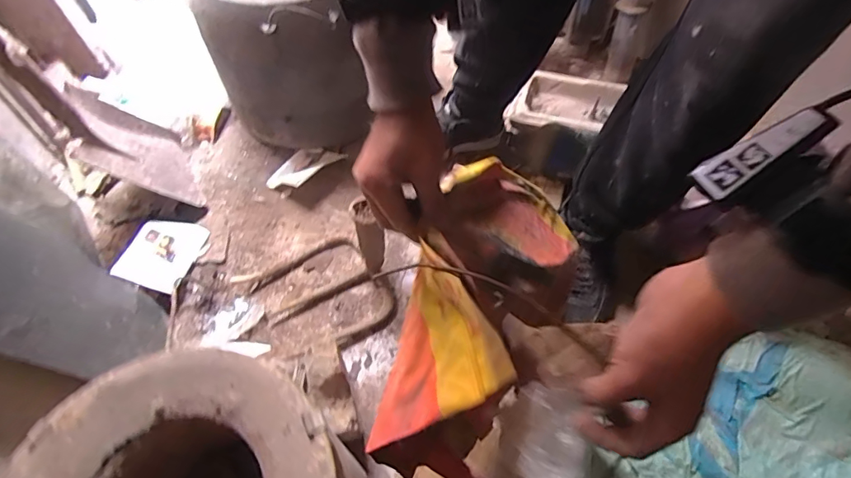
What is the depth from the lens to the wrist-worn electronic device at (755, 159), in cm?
26.4
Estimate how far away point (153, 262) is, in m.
0.830
